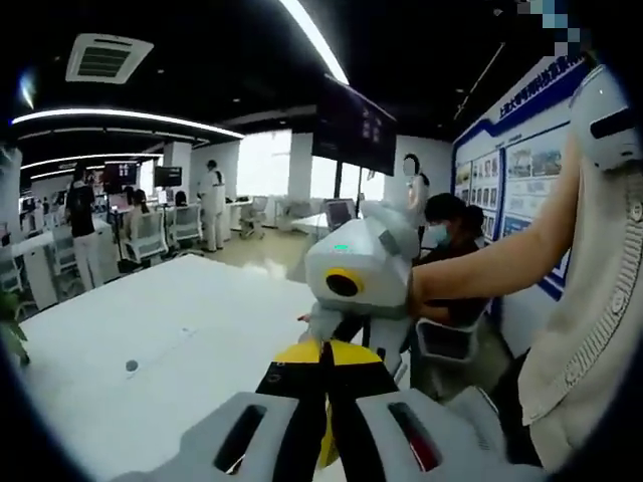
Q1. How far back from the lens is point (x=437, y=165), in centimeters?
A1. 400.5 centimeters.

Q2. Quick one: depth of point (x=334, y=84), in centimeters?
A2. 68.5 centimeters.

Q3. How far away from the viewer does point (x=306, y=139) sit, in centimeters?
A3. 483.7 centimeters.

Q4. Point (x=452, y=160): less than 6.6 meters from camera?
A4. Yes.

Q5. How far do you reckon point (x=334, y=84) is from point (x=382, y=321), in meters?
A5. 0.869 meters.

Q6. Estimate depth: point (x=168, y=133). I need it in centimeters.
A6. 394.7 centimeters.

